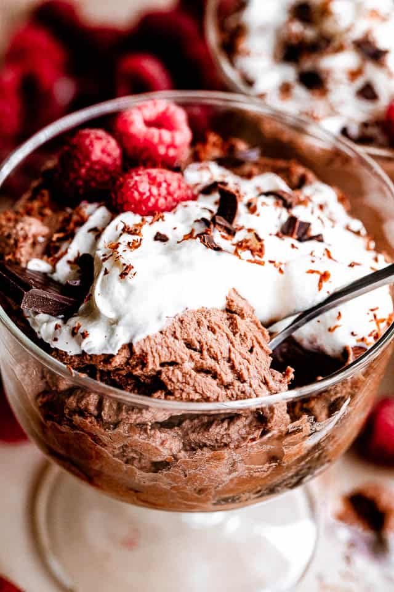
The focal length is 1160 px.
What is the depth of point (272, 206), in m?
0.327
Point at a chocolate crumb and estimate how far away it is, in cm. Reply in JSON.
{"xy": [228, 203], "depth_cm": 31.7}
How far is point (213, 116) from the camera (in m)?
0.382
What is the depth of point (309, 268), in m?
0.308
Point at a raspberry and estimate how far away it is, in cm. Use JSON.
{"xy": [150, 191], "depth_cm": 31.8}
